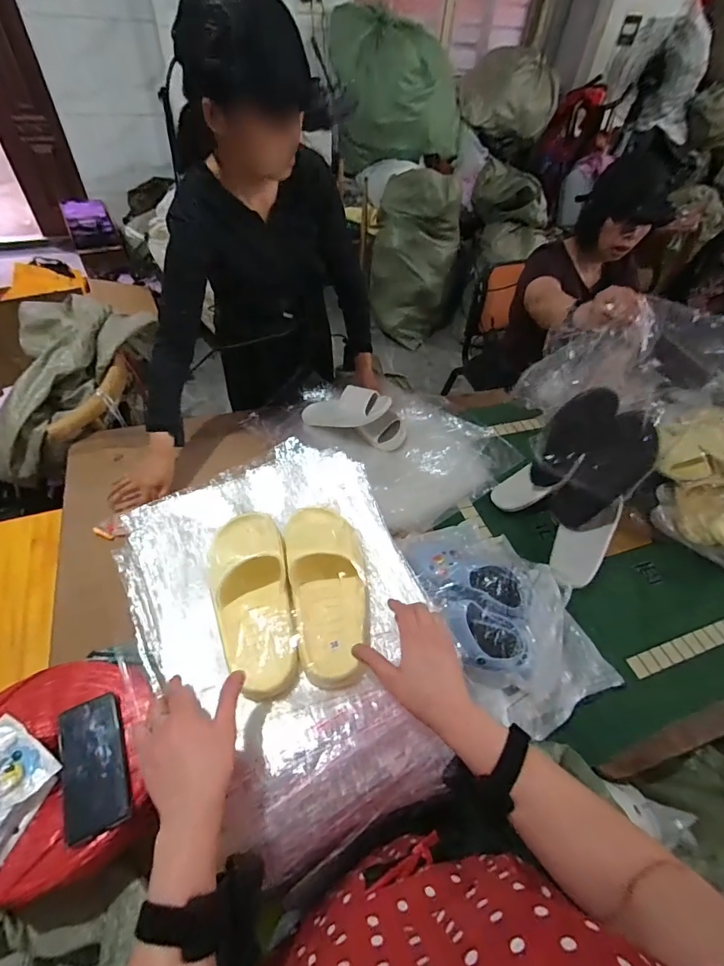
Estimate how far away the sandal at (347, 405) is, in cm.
112.7
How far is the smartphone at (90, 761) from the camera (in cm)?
57.8
